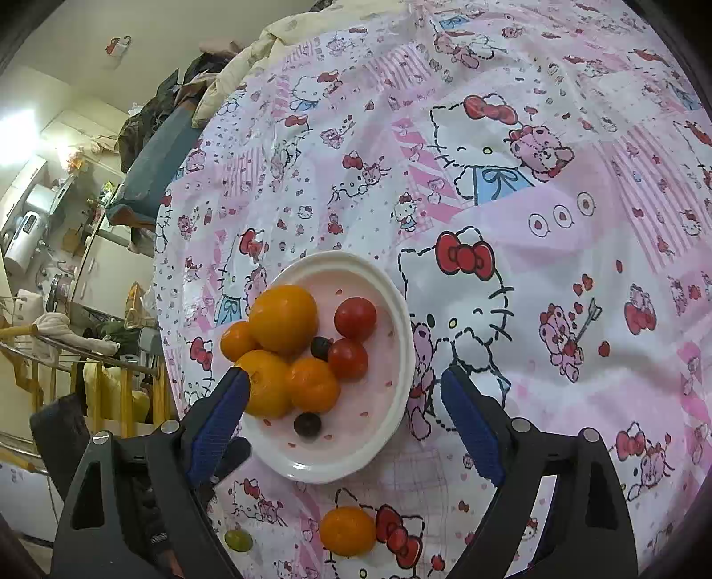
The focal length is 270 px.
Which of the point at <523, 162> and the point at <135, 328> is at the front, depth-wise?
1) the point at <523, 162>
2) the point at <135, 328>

1)

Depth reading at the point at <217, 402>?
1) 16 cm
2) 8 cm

2)

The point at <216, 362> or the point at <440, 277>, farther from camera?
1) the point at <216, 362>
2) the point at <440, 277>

1)

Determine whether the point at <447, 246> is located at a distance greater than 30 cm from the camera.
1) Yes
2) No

2)

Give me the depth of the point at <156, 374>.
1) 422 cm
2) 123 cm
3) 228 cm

2)

